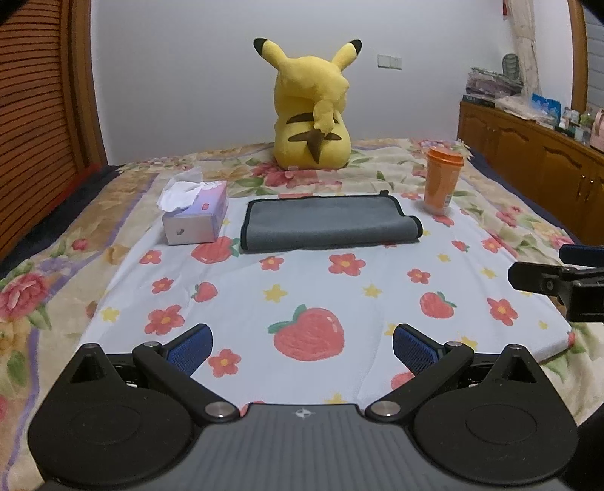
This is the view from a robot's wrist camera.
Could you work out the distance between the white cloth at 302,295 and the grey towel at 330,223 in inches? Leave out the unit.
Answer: 6.4
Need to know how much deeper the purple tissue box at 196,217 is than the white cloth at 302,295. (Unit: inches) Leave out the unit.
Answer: 2.9
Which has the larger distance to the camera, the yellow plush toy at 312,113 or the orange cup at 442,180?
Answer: yellow plush toy
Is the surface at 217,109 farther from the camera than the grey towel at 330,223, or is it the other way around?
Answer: surface at 217,109
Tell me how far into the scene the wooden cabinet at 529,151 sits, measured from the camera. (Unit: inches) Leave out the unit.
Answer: 42.5
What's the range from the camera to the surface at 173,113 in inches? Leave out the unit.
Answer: 57.7
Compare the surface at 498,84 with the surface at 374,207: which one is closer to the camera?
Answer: surface at 374,207
